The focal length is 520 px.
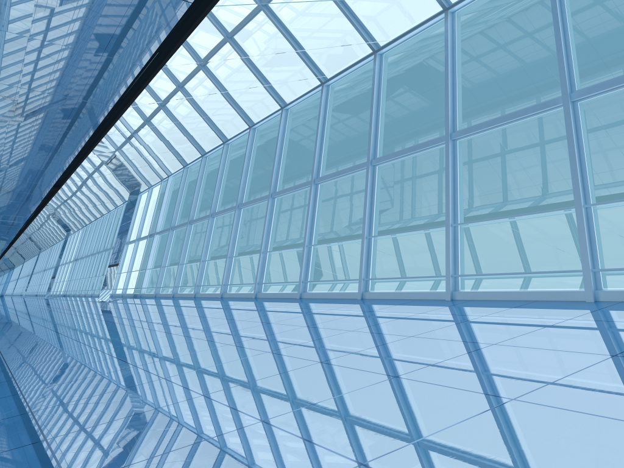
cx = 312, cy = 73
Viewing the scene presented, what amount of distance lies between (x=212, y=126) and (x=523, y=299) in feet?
28.8

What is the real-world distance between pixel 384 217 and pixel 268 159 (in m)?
12.4

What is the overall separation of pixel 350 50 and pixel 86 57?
4.67 metres

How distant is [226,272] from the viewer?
44.0 ft

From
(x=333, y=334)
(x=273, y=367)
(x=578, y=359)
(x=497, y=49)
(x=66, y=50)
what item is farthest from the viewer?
(x=497, y=49)

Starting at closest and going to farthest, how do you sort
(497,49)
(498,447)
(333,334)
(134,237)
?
(498,447) < (333,334) < (134,237) < (497,49)

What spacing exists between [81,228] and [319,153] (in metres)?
31.6

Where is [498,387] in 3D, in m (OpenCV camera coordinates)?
(1.07, 1.81, 2.98)

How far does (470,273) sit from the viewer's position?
157 feet

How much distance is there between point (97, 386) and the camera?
454 cm

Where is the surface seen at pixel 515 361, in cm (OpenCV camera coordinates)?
(137, 193, 346)

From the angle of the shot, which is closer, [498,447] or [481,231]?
[498,447]

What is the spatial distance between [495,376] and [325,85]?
29.8ft

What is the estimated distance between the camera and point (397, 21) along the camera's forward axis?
8675mm

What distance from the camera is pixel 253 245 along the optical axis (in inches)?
1326

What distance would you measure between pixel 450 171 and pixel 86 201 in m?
18.2

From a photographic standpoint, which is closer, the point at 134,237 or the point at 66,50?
the point at 66,50

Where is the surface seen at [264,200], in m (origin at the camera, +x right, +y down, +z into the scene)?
(-1.20, 3.18, 12.93)

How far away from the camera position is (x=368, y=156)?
9.53m

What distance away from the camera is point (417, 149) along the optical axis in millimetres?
8501

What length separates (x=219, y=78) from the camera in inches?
347

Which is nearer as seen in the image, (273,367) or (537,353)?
(537,353)

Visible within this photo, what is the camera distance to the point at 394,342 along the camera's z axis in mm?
4640
